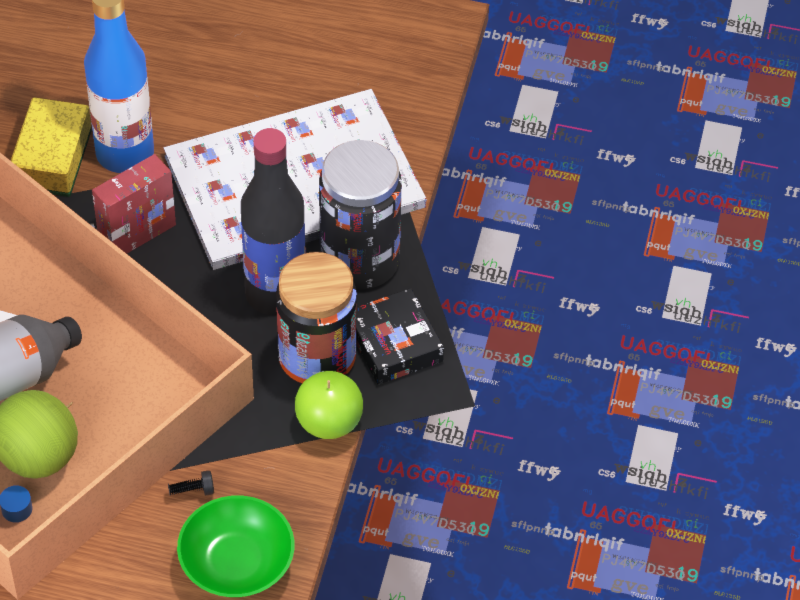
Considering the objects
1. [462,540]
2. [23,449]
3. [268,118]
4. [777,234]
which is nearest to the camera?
[23,449]

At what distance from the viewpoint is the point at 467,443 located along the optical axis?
308.6cm

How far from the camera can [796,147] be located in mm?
3380

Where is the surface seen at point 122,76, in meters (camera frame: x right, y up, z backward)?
(-0.270, 0.217, -2.389)

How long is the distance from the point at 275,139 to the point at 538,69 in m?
1.272

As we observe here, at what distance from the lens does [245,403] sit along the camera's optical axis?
2.336 metres

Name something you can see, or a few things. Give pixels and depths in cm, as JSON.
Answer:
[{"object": "box", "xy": [135, 204], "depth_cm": 239.4}]

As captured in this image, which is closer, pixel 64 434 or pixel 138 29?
pixel 64 434

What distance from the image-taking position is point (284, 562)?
2218 millimetres

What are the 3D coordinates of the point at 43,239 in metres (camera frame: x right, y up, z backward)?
(-0.355, 0.060, -2.448)

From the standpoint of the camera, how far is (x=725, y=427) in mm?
3107

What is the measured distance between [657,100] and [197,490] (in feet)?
4.412

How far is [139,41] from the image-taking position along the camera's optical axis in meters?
2.609

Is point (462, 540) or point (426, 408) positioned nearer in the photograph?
point (426, 408)

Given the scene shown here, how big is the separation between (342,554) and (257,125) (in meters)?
0.678

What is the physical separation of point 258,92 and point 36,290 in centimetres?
33.5

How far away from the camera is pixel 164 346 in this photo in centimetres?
237.4

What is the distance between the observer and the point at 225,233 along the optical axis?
2.442m
